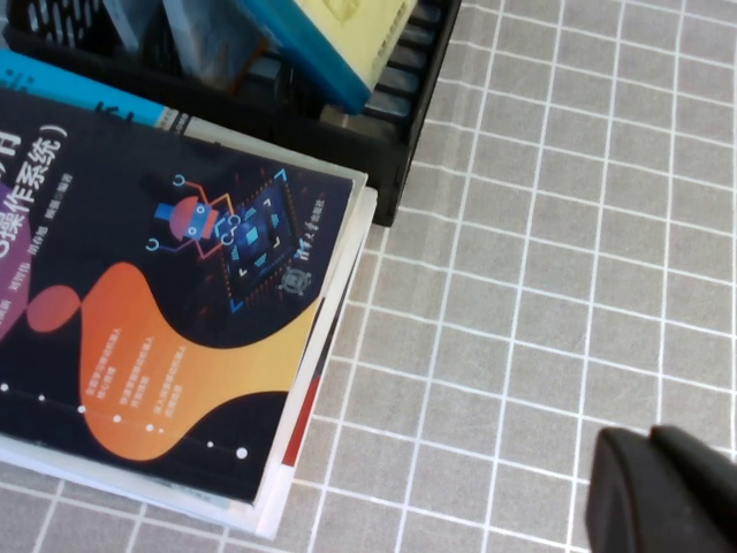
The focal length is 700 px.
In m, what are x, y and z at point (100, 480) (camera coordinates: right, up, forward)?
(-0.132, -0.094, 0.351)

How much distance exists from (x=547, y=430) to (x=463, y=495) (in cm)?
6.7

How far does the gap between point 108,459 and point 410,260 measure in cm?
23.1

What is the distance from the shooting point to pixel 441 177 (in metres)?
0.493

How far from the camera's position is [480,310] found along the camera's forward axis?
0.456 meters

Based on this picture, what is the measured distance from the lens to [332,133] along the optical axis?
0.393 m

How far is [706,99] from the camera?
541 millimetres

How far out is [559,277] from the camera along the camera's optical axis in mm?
471

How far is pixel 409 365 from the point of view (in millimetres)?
437

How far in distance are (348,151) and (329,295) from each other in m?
0.084

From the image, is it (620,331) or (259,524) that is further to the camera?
(620,331)

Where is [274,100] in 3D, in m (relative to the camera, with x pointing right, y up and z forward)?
(-0.052, 0.109, 0.399)

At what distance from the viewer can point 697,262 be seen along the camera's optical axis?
0.486 meters

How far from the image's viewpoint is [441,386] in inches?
17.09

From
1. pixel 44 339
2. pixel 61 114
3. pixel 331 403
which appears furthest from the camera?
pixel 331 403

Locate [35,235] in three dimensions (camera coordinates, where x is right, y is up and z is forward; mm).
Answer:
(-162, 27, 345)

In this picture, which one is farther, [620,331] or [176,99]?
[620,331]

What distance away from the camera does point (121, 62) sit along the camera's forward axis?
40.0cm

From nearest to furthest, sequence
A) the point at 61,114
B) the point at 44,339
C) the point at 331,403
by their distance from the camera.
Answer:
the point at 44,339
the point at 61,114
the point at 331,403

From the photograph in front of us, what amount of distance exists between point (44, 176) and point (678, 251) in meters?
0.402

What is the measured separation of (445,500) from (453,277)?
0.470 ft

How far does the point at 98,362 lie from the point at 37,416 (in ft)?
0.112
